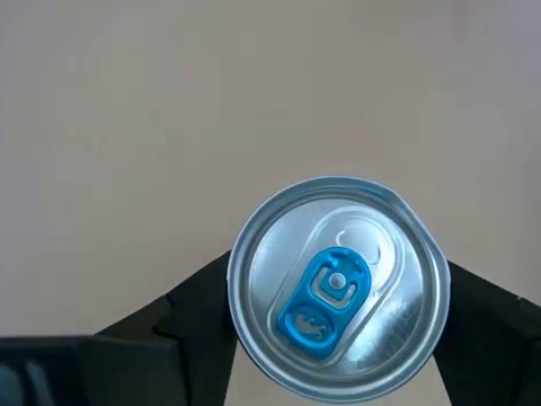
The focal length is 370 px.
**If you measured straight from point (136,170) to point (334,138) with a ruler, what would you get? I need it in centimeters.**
Around 13.1cm.

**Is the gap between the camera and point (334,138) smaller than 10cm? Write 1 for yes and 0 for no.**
0

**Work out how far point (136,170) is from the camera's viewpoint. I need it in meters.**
0.235m.

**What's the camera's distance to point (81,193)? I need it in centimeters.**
About 22.6cm.

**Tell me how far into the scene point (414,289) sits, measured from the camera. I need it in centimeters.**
That's 8.0cm.

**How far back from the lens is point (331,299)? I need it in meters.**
Close to 0.081m.

